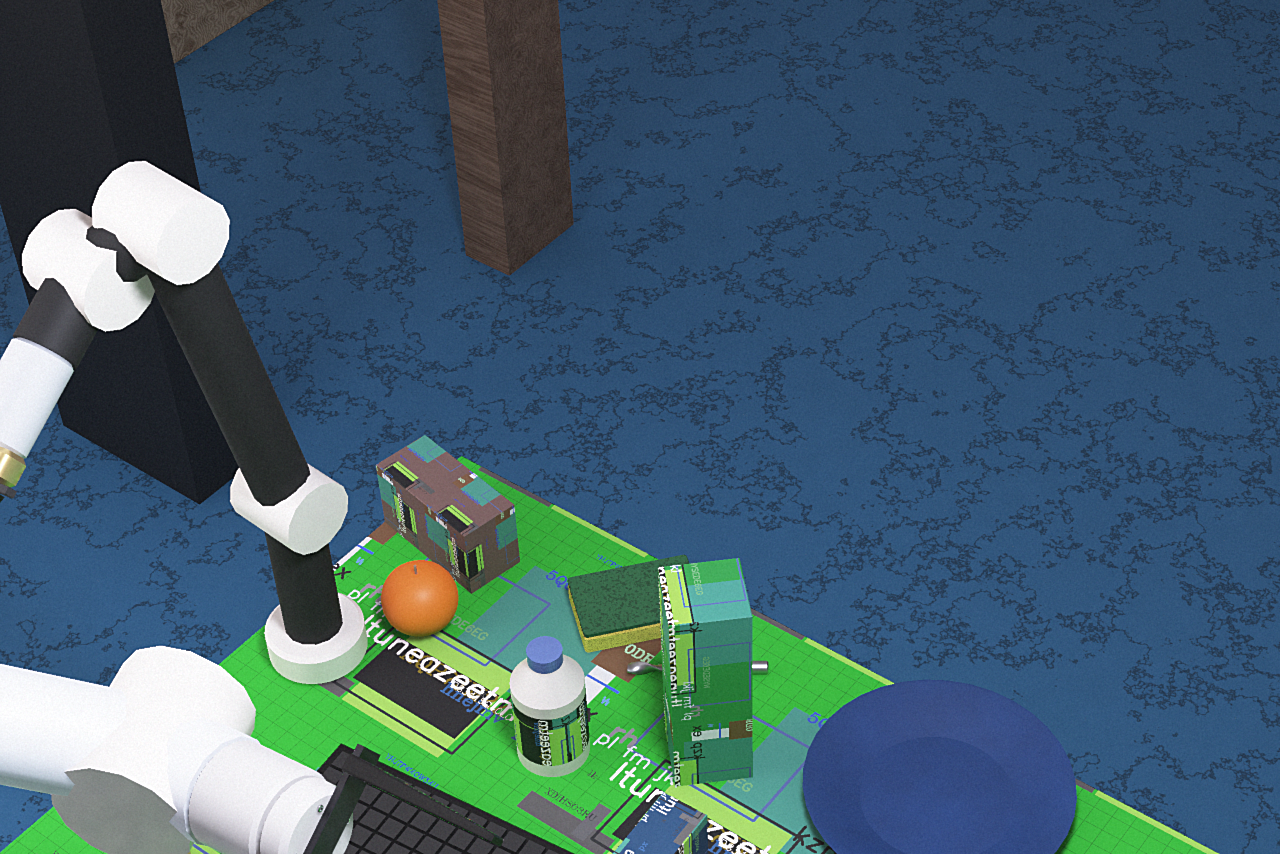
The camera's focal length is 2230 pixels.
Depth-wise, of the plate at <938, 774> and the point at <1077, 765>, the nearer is the plate at <938, 774>.
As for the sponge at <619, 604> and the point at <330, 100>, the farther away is the point at <330, 100>.
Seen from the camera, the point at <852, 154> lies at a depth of 3.78 metres.
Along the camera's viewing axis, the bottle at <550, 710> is 1.84 metres out.
